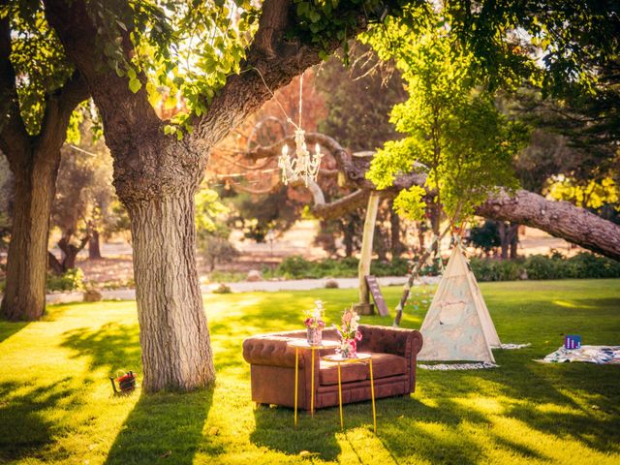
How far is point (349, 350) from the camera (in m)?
7.67
